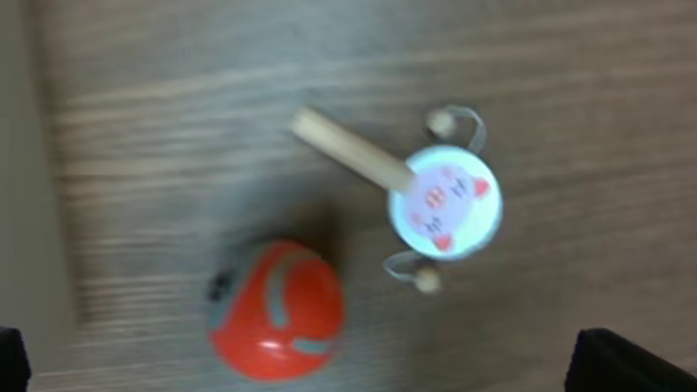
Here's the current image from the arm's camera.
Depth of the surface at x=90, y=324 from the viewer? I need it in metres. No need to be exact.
0.27 metres
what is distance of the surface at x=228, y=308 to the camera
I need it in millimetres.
221 millimetres
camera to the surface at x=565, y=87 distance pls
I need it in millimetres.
271 millimetres
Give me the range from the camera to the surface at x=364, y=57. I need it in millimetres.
264 millimetres
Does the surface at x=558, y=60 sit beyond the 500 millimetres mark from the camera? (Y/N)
N
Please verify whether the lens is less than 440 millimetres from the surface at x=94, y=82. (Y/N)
Y
